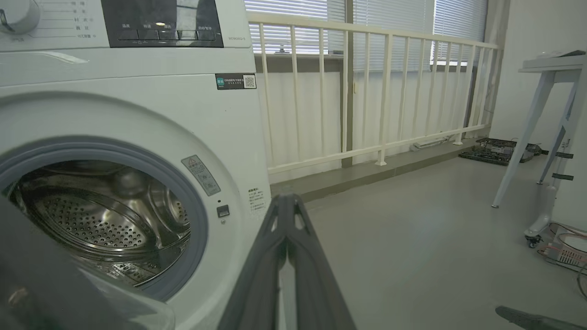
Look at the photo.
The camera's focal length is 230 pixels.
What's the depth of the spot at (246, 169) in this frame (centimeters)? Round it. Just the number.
40
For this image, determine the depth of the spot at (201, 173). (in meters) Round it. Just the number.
0.38
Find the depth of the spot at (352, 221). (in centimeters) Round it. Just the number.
114
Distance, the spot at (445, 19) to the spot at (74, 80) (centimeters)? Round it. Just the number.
231
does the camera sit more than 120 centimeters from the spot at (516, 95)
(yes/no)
yes
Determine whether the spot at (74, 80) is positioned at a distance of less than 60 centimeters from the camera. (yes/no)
yes
